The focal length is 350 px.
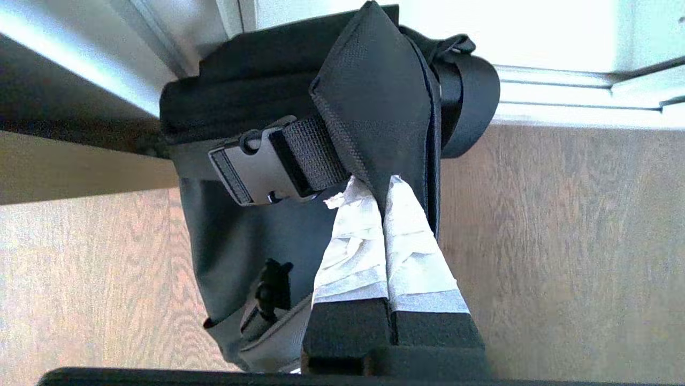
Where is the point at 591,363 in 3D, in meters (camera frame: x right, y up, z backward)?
(0.594, -0.397, -0.820)

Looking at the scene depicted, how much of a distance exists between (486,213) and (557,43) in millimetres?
378

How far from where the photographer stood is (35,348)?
1.867ft

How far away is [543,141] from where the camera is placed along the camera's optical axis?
78.8cm

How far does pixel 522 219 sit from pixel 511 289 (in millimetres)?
159

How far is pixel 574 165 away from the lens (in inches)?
31.79

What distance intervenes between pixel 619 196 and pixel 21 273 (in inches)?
49.03

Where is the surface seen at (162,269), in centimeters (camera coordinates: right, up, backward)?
(-32.2, -12.9, -61.3)

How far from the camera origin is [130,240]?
60.1 centimetres

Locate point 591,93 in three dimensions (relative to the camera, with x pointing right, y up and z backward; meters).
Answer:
(0.531, 0.222, -0.733)

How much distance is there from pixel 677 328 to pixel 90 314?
1.341 meters

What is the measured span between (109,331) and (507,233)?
804 mm

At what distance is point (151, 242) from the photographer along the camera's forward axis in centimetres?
60.9

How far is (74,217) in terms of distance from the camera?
0.581 m

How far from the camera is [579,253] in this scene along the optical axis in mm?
814

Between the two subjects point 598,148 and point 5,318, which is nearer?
point 5,318

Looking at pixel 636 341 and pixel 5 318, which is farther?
pixel 636 341

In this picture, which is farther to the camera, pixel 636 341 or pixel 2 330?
pixel 636 341

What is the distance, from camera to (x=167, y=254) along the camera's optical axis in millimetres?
615

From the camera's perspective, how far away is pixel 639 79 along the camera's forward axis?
2.117 feet

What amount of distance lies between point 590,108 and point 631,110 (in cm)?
10.8
